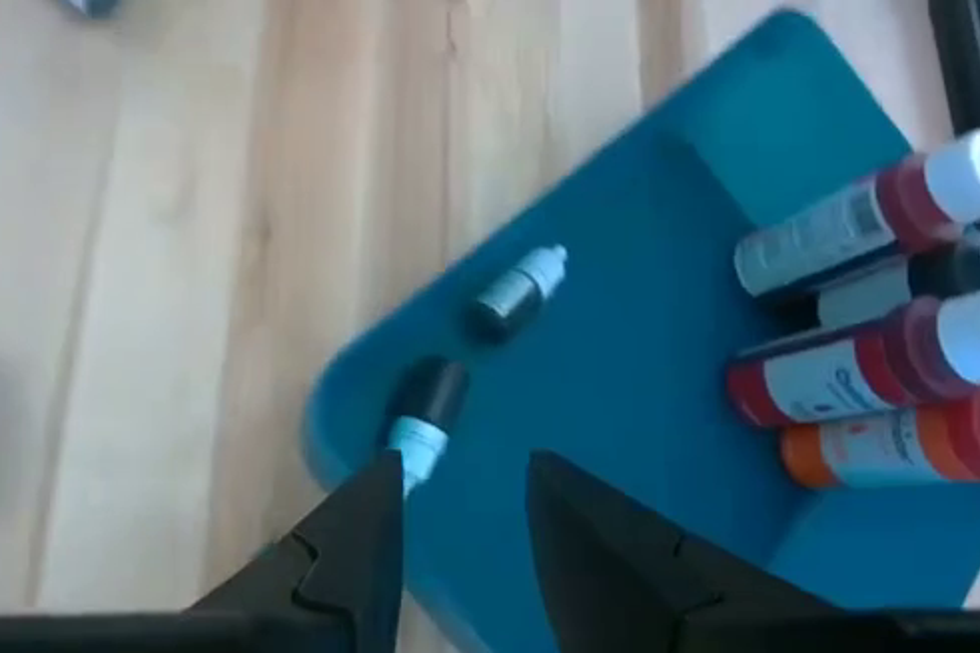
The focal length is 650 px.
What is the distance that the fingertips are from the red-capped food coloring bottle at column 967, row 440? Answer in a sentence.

Right now, the red-capped food coloring bottle at column 967, row 440 is 202 millimeters from the gripper tips.

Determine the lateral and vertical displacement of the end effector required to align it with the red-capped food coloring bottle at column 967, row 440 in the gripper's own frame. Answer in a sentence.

To line the gripper up with the red-capped food coloring bottle at column 967, row 440 in its own frame, it should move 174 millimeters to the right and 42 millimeters down.

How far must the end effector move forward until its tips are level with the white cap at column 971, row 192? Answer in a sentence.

The approach-axis offset between the TCP and the white cap at column 971, row 192 is 121 millimeters.

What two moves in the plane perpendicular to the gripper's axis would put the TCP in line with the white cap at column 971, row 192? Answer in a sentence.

The in-plane displacement between the gripper axis and the white cap at column 971, row 192 amounts to 175 millimeters to the right and 34 millimeters up.

